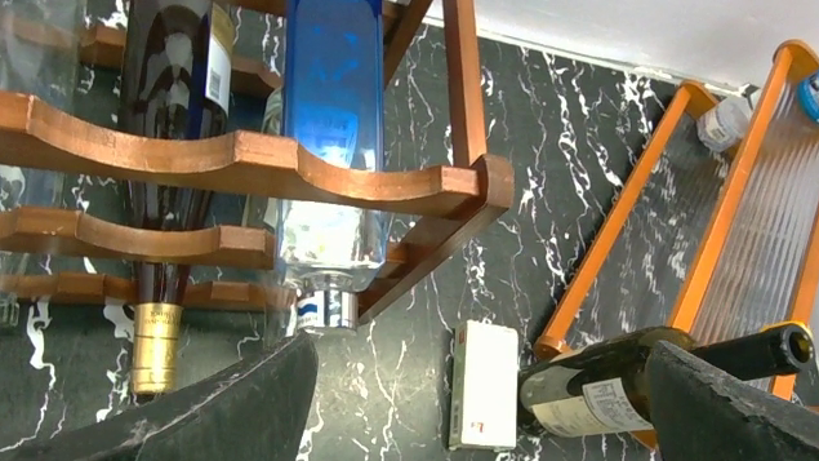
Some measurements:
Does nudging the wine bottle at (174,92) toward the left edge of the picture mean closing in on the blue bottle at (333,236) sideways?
No
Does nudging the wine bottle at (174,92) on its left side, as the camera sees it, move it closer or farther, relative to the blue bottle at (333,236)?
Closer
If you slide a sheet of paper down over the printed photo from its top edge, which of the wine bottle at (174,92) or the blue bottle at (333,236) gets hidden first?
The wine bottle
